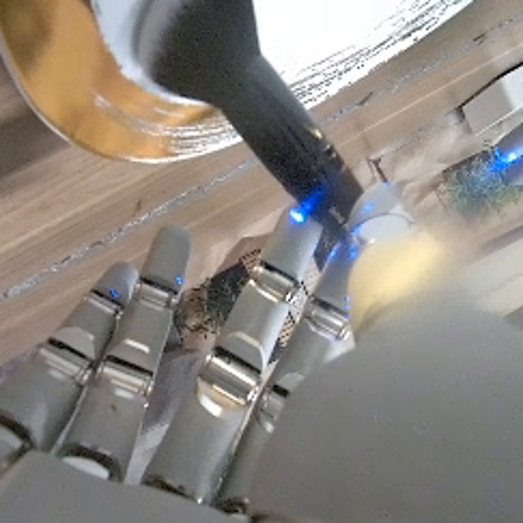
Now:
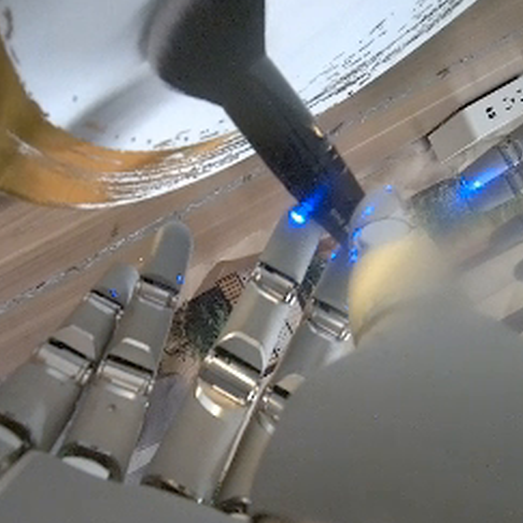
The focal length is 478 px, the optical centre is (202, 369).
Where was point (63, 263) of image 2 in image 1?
[88, 237]
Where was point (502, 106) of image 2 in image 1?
out of view
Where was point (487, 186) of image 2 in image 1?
out of view
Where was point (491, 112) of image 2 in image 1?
out of view
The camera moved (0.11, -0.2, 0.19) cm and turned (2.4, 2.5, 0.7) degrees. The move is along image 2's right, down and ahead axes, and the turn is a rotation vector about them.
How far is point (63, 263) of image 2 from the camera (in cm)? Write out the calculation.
Same point in image 1: (88, 237)
Lens distortion: small, but non-square pixels can throw off triangulation
Estimated depth ≈ 28.7 cm
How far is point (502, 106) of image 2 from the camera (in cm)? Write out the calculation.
Same point in image 1: out of view, so can't triangulate
Estimated depth ≈ 66.2 cm
